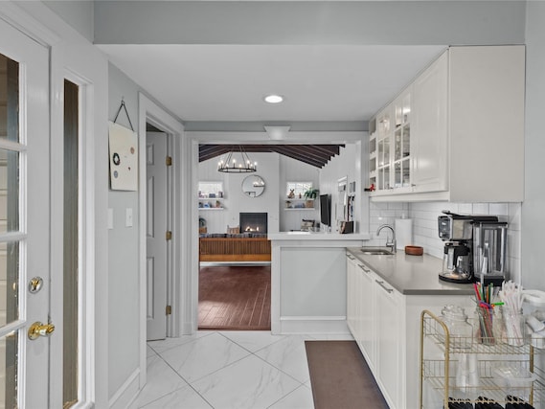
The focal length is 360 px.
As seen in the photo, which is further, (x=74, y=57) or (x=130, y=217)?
(x=130, y=217)

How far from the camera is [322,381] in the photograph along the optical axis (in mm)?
2735

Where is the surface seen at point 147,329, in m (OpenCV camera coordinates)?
(-1.25, 1.26, 3.63)

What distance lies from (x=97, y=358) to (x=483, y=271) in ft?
7.29

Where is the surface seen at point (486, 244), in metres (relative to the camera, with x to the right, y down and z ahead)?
(1.21, 0.23, 1.97)

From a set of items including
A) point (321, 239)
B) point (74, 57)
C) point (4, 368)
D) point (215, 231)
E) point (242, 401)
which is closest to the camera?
point (4, 368)

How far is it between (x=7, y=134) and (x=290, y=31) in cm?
138

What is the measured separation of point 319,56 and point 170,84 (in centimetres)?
113

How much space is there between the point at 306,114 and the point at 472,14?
1.69 metres

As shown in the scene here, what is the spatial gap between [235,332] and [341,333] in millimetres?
1117

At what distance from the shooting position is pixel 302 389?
8.63ft

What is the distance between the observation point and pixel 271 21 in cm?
190

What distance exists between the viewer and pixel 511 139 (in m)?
1.87

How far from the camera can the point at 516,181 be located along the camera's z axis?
187 centimetres

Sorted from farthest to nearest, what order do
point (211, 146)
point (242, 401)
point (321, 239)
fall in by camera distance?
point (211, 146)
point (321, 239)
point (242, 401)

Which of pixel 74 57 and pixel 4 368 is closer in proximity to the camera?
pixel 4 368

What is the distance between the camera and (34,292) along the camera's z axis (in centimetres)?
149

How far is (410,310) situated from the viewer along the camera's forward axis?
76.0 inches

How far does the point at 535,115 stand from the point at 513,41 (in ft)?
1.42

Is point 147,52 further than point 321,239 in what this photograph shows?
No

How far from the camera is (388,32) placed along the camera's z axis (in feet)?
6.18

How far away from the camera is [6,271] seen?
1354mm

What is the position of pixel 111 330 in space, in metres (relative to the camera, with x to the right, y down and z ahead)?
(-0.99, 0.78, 2.23)
